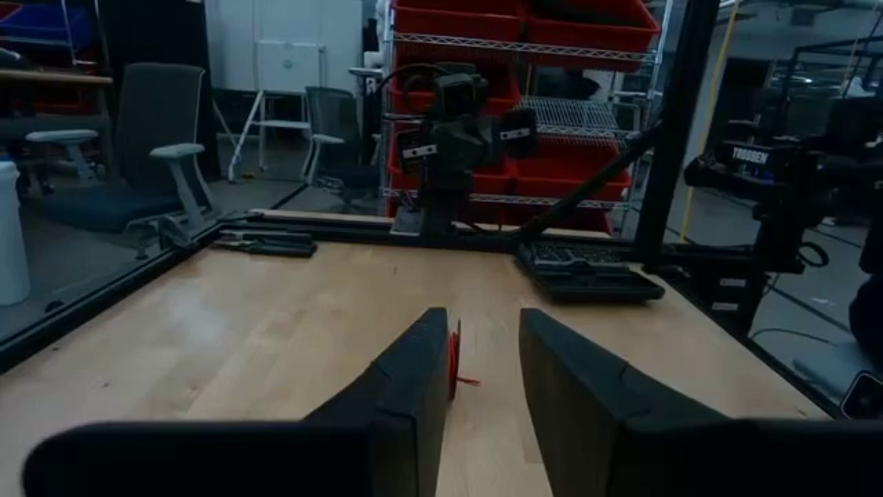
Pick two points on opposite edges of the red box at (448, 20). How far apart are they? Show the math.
True span ≈ 48.9 cm
Opposite edges: (396, 20), (519, 20)
Span in the image = 519 - 396 = 123 px
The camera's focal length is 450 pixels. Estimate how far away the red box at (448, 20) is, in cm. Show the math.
Depth = focal length · true span / span in the image = 450 · 48.9 / 123 = 178.9 cm
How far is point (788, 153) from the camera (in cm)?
73.0
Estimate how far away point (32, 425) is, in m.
0.317
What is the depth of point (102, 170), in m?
2.452
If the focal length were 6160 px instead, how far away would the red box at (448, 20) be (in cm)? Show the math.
Depth = focal length · true span / span in the image = 6160 · 48.9 / 123 = 2449.0 cm
